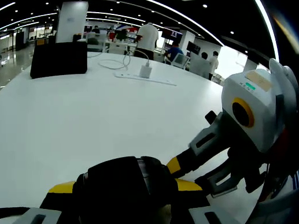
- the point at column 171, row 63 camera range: 3.10 meters
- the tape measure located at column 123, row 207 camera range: 0.06 meters
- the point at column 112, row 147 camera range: 0.18 meters
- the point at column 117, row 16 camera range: 4.96 meters
